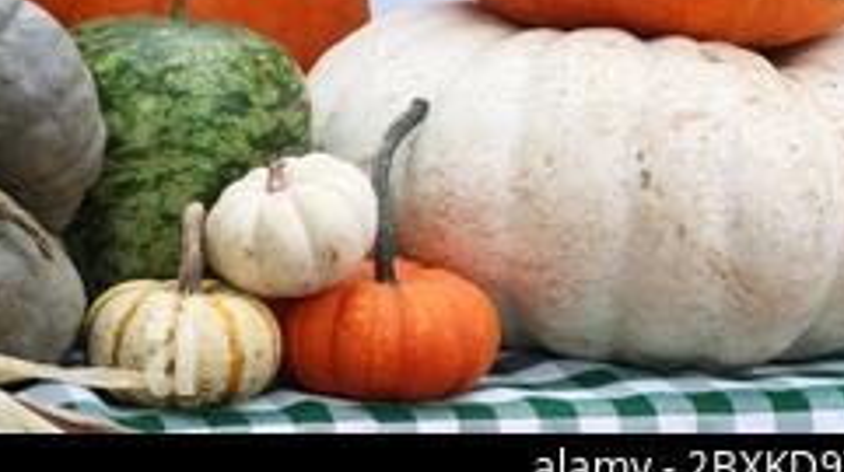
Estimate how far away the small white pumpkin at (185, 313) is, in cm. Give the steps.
Edge pixels: (198, 203), (119, 394)
Real size: about 14.6 cm
Apparent size = sqrt((198 - 119)^2 + (394 - 203)^2) = 207 px
Focal length: about 2750 px
Depth = focal length * real size / apparent size = 2750 * 14.6 / 207 = 194.0 cm
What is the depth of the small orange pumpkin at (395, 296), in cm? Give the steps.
Edge pixels: (413, 99), (413, 401)
Real size: about 21.6 cm
Apparent size = 401 - 99 = 302 px
Depth = focal length * real size / apparent size = 2750 * 21.6 / 302 = 196.7 cm
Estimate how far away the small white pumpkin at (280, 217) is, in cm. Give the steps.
Edge pixels: (203, 223), (378, 223)
Real size: about 12.6 cm
Apparent size = 378 - 203 = 175 px
Depth = focal length * real size / apparent size = 2750 * 12.6 / 175 = 198.0 cm
